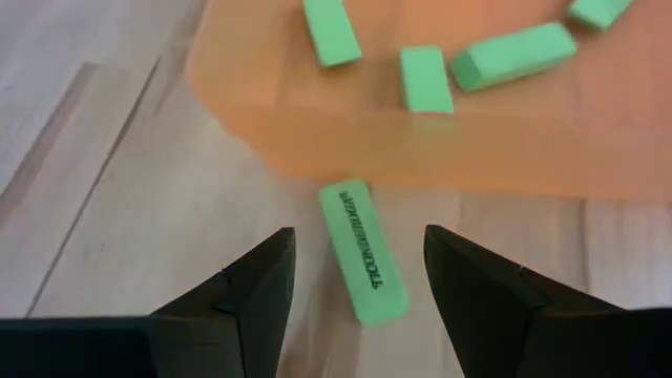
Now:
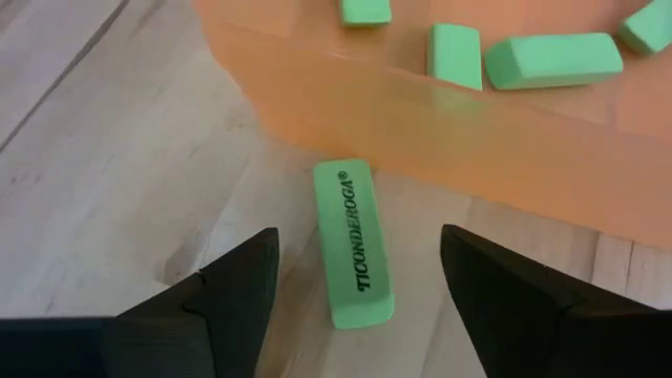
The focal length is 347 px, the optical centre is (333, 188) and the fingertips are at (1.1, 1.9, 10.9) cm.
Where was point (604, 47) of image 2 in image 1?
[555, 35]
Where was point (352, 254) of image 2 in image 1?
[362, 259]
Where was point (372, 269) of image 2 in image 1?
[381, 268]
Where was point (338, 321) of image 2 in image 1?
[363, 319]
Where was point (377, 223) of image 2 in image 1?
[379, 229]
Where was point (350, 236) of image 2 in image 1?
[358, 244]
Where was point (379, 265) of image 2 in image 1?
[387, 264]
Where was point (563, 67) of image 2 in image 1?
[520, 61]
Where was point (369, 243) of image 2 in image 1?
[375, 247]
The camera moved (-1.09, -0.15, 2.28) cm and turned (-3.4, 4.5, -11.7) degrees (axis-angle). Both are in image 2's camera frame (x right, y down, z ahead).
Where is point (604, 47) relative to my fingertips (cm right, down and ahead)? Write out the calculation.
Match in image 1: (555, 35)
Lens distortion: small
With the camera's turn undone = (555, 35) rotated by (3.4, -4.5, 11.7) degrees = (550, 63)
Disparity in x = 550 − 604 = -54 px
Pixels from centre = 550 − 333 = 217 px
Depth = (focal length × move right − pixels from centre × move ahead) ÷ disparity = (347 × (-1.09) − 217 × 2.28) ÷ (-54) = (-378.23 − 494.76) ÷ (-54) = -872.99 ÷ (-54) = 16.2 cm
Right of the camera ≈ 12.9 cm
Down from the camera ≈ -6.7 cm
From the fingertips = (right, down, depth) − fingertips = (12.9, -6.7, 16.2) − (1.1, 1.9, 10.9) = (11.8, -8.6, 5.3) cm
Would the fingertips close on that exact spot? no
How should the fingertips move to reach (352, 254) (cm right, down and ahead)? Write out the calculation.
Match in image 1: (362, 259)
Lens distortion: small
With the camera's turn undone = (362, 259) rotated by (3.4, -4.5, 11.7) degrees = (322, 239)
Disparity in x = 322 − 352 = -30 px
Pixels from centre = 322 − 333 = -11 px
Depth = (focal length × move right − pixels from centre × move ahead) ÷ disparity = (347 × (-1.09) − (-11) × 2.28) ÷ (-30) = (-378.23 − (-25.08)) ÷ (-30) = -353.15 ÷ (-30) = 11.8 cm
Right of the camera = (x − centre x) × depth ÷ focal length = (352 − 333) × 11.8 ÷ 347 = 0.6 cm
Down from the camera = (y − centre y) × depth ÷ focal length = (254 − 188) × 11.8 ÷ 347 = 2.2 cm
From the fingertips = (right, down, depth) − fingertips = (0.6, 2.2, 11.8) − (1.1, 1.9, 10.9) = (-0.5, 0.3, 0.9) cm
Would the fingertips close on that exact spot? maybe
